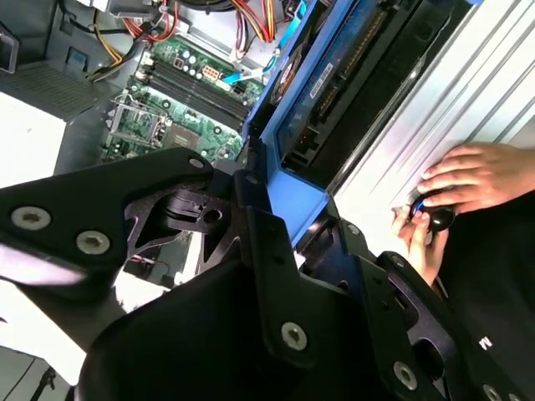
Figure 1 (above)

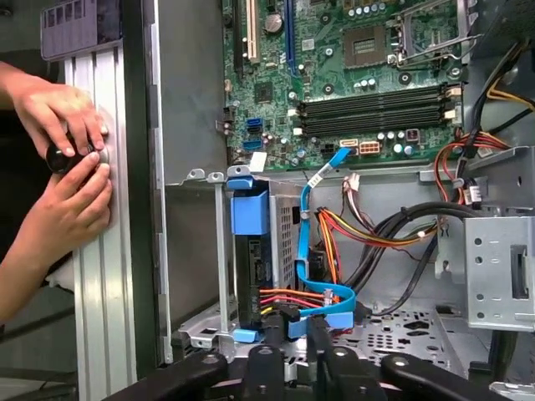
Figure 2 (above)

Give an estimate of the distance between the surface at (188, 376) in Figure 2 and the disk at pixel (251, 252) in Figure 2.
Approx. 0.136 m

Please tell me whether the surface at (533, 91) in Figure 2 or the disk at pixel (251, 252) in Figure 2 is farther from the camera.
The surface at (533, 91) in Figure 2

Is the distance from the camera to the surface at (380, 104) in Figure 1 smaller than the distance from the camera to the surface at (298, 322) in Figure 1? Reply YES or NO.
NO

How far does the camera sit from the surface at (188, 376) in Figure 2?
Approx. 0.097 m

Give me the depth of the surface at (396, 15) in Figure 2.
Approx. 0.320 m

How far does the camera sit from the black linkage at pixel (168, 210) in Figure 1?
Approx. 0.102 m

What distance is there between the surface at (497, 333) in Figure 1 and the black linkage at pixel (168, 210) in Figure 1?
Approx. 0.703 m

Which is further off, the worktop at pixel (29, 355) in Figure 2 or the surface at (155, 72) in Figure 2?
The worktop at pixel (29, 355) in Figure 2

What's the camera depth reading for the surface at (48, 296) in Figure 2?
Approx. 1.392 m

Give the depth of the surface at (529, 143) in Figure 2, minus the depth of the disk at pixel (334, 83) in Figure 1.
0.173 m

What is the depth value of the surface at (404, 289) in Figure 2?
Approx. 0.334 m

